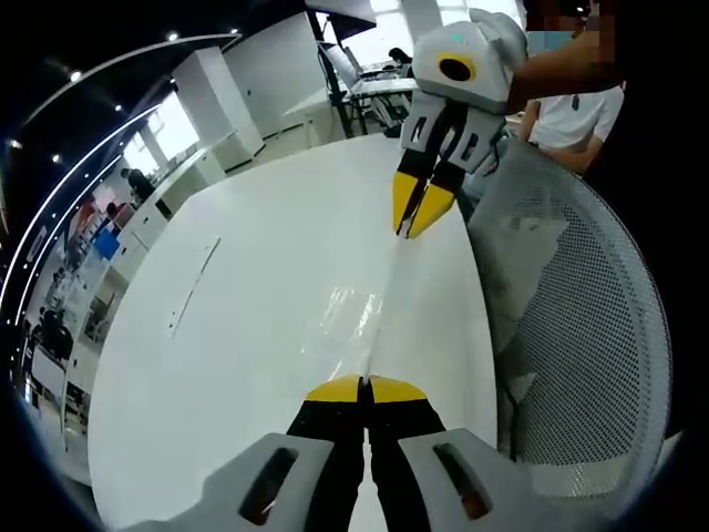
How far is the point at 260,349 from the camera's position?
12.14 inches

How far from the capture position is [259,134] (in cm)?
358.1

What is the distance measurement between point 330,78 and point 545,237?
0.897m

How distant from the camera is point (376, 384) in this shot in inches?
3.82

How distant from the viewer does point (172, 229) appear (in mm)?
774

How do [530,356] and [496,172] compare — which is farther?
[496,172]

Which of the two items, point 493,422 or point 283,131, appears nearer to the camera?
point 493,422

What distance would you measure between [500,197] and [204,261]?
0.647 m

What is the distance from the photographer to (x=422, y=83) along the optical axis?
143 mm

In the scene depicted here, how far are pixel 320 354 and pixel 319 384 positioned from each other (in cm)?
4.1

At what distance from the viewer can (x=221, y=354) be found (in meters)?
0.319

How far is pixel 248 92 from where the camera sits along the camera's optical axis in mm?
3305

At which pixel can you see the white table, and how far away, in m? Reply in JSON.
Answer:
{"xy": [222, 366], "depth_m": 0.304}

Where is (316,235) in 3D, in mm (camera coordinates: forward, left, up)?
(435, 83, 57)

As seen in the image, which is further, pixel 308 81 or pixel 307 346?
pixel 308 81

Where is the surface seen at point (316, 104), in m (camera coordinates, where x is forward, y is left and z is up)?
(1.780, 0.409, 1.494)

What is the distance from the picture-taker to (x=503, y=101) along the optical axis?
11.1 centimetres

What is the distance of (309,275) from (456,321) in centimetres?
23.6
